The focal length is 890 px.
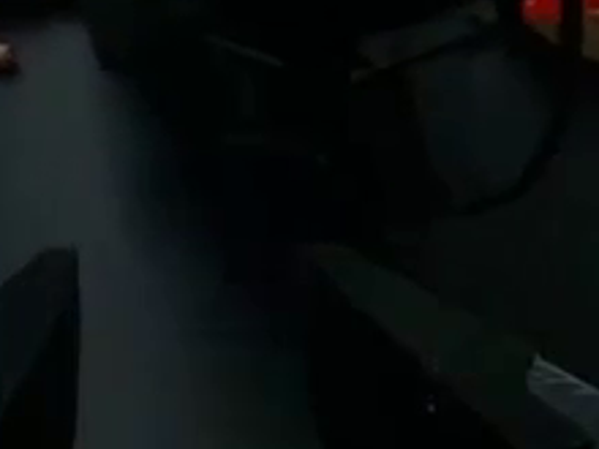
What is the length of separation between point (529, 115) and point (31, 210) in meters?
0.266

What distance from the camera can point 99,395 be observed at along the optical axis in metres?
0.391

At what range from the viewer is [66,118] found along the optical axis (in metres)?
0.492

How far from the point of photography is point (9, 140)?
480 mm

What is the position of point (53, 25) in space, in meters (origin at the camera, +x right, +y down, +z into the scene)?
(-0.156, -0.126, 0.540)

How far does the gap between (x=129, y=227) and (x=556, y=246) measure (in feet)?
0.661

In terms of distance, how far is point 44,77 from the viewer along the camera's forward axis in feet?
1.679

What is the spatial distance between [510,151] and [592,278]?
7.9 centimetres

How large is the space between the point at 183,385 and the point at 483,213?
0.168m

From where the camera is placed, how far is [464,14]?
12.25 inches

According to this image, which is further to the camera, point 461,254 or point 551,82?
point 551,82

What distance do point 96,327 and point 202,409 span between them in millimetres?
64

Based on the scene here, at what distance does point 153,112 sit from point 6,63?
10.2cm

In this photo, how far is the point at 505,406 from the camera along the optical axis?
0.236 feet

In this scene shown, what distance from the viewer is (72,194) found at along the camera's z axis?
45.9 centimetres

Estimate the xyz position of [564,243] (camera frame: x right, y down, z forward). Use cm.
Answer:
(11.8, 0.7, 45.0)

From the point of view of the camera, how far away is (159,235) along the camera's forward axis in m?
0.445

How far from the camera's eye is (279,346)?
16.17 inches

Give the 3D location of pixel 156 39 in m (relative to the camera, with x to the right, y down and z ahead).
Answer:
(-0.069, -0.089, 0.417)
